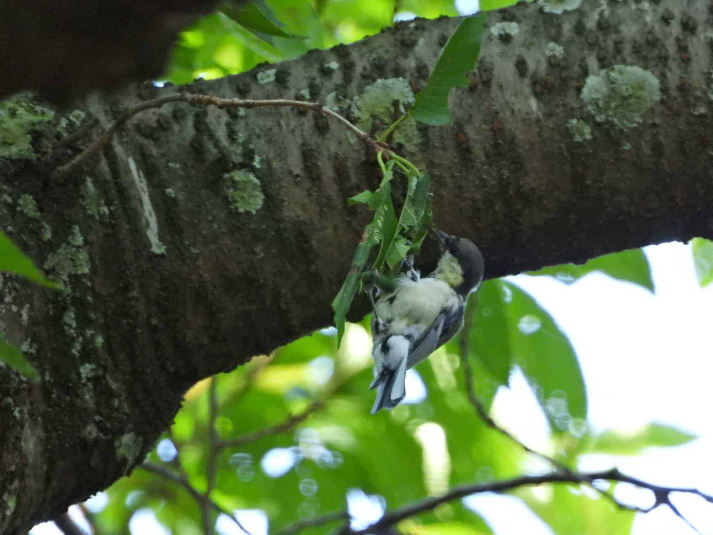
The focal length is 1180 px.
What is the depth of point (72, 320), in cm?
64.4
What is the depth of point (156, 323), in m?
0.679
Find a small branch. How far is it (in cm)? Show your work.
Pixel: (214, 102)
Endpoints: (52, 174), (385, 145)
Span in the image = √((385 − 52)² + (174 − 145)²) = 334 px
True span ≈ 17.4 cm
Distance from the camera = focal length × true span / span in the image = 1180 × 17.4 / 334 = 61.5 cm
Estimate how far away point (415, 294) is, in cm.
86.8
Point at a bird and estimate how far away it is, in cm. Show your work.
Pixel: (421, 316)
Endpoints: (372, 413), (469, 240)
Span in the image = √((469 − 372)² + (413 − 240)²) = 198 px
True span ≈ 14.3 cm
Distance from the camera = focal length × true span / span in the image = 1180 × 14.3 / 198 = 85.2 cm
